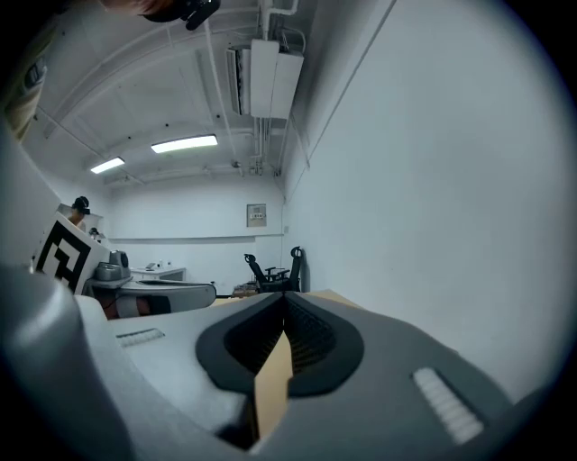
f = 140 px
### The spot at pixel <360, 261> is how far from the spot at pixel <169, 250>? Give it in m.
I'd say 3.80 metres.

### How far into the scene is the spot at pixel <192, 185>, counting from the camera? Give it in m.
Maybe 2.89 metres.

### At what distance from the camera does the spot at pixel <212, 266> appear? Give it in m.
Maybe 2.81 metres.

### Quick one: depth of the spot at pixel <260, 172>? Give it in m.
It's about 3.10 metres away.

### Tell me by how much the spot at pixel <233, 208> is farther from the camera than the spot at pixel <302, 190>. Give it in m.
Estimated 1.20 metres.

### Looking at this photo, is the spot at pixel <169, 250> or the spot at pixel <360, 261> farther from where the picture was taken?
The spot at pixel <169, 250>, it's more distant.

### how far is it the spot at pixel <260, 172> to the spot at pixel <302, 190>
Give it in m.
I'd say 1.74 metres.

